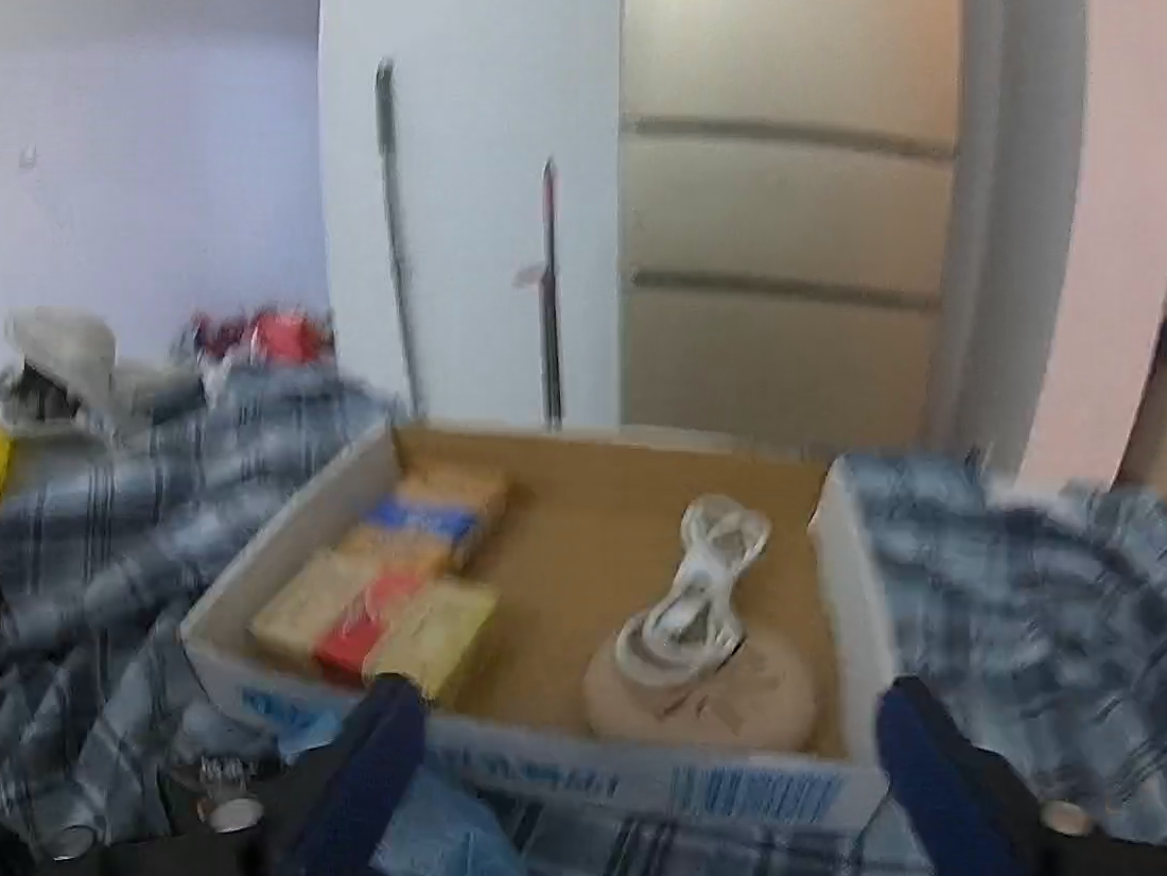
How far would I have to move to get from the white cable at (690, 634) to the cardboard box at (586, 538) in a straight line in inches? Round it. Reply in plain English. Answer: 4 inches or so.
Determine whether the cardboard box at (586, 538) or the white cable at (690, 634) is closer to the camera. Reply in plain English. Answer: The white cable sits closer.
